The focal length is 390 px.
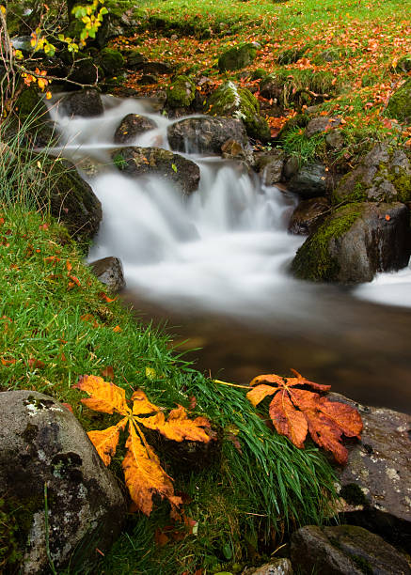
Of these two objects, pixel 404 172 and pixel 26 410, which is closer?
pixel 26 410

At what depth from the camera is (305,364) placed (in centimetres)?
335

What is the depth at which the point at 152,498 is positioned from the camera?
1489 mm

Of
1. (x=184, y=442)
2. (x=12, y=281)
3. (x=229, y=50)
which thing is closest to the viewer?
(x=184, y=442)

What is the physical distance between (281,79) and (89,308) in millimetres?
10040

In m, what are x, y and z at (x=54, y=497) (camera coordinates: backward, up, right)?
(-1.16, -0.63, -0.45)

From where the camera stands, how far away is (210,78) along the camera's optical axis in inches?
491

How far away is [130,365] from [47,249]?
1.72 meters

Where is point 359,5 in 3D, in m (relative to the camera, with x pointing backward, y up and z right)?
(-15.00, 10.90, 5.95)

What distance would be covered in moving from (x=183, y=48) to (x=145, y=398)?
56.3 feet

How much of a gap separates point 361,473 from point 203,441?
889mm

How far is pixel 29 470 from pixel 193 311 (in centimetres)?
340

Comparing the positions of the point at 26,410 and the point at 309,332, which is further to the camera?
the point at 309,332

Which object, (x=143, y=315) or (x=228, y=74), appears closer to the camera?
(x=143, y=315)

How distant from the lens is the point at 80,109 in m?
10.0

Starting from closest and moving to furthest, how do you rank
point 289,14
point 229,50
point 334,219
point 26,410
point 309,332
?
point 26,410 → point 309,332 → point 334,219 → point 229,50 → point 289,14

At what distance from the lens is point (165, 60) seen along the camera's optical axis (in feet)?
47.0

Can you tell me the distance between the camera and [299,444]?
186 centimetres

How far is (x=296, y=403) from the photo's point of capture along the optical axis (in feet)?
6.81

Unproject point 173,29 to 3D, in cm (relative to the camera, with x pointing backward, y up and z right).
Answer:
(-1692, 1124, -139)

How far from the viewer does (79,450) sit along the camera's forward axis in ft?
4.07

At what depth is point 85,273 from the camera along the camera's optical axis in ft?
11.4

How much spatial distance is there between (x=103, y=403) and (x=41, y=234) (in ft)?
7.54
